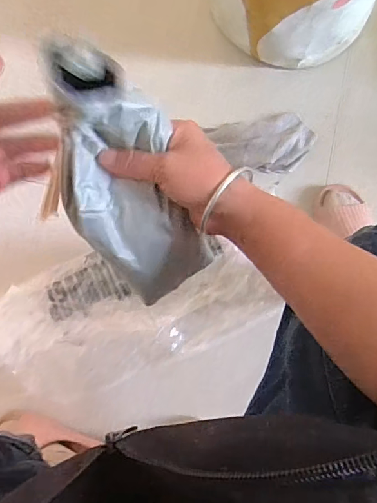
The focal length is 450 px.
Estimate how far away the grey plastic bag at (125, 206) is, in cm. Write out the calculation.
Opposite edges: (56, 38), (151, 305)
True size ≈ 21.3 cm
Size in pixels = √((151 − 56)² + (305 − 38)²) = 283 px
Distance = focal length × true size ÷ size in pixels = 450 × 21.3 ÷ 283 = 33.9 cm
